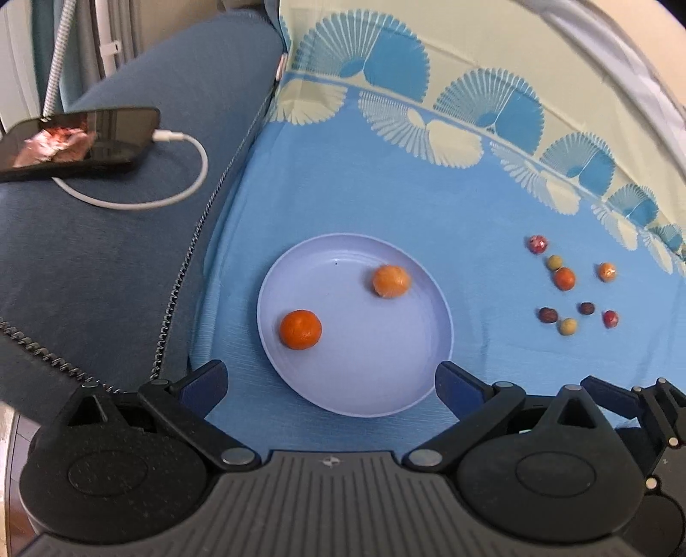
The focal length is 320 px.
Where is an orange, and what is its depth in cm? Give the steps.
Location: (301, 327)
Endpoints: (279, 329), (321, 329)
Span in the image = 321 - 279 = 42 px
Real span ≈ 3.8 cm
Depth = focal length · real span / span in the image = 320 · 3.8 / 42 = 29.0 cm
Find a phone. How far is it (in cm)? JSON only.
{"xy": [108, 140], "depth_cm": 16.8}
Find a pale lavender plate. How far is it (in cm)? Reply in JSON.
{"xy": [375, 358], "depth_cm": 30.6}
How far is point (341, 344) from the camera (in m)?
0.307
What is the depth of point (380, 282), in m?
0.337
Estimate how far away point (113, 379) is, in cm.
16.1
